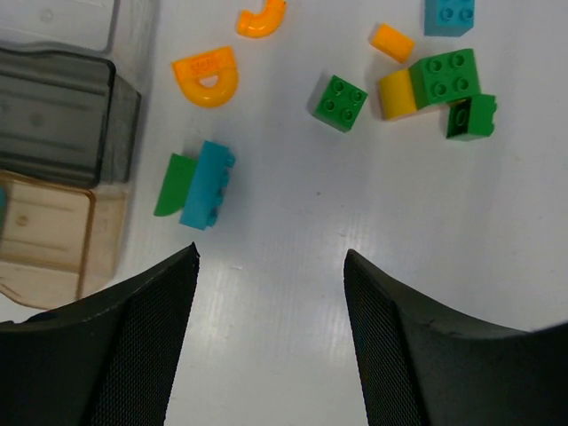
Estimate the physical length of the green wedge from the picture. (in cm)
4.4 centimetres

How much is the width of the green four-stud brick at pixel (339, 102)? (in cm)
3.2 centimetres

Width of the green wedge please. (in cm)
1.8 centimetres

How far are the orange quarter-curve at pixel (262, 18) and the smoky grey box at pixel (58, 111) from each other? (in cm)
17.5 centimetres

